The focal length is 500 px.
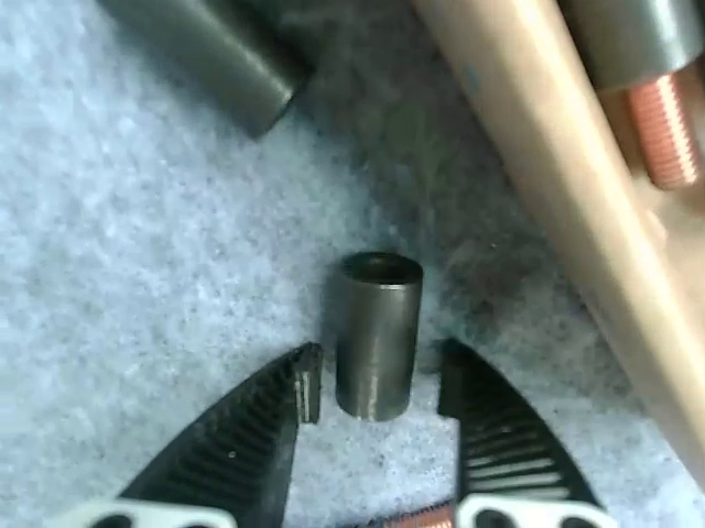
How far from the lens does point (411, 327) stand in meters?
0.10

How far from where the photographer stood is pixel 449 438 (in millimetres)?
130

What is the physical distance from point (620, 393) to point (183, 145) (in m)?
0.12

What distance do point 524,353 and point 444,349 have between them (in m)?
0.02

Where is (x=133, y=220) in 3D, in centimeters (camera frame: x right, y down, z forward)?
(-5.0, -0.9, 10.7)

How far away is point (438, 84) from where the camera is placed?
3.79 inches

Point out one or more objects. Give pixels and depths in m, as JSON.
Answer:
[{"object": "dark sleeve", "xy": [378, 336], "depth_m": 0.099}, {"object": "carpet", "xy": [132, 275], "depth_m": 0.112}]

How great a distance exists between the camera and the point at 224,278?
0.368 feet

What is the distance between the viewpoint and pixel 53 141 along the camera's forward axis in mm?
100

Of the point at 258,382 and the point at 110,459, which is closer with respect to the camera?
the point at 258,382

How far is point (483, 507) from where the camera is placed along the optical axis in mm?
76

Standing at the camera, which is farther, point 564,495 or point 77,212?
point 77,212

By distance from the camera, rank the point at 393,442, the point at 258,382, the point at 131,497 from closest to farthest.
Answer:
the point at 131,497 → the point at 258,382 → the point at 393,442

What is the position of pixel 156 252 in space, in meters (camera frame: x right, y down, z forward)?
(-0.046, -0.003, 0.110)

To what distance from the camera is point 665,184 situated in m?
0.09

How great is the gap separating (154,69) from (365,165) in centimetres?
4.4

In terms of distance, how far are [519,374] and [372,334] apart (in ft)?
0.15

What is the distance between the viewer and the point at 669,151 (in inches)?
3.51
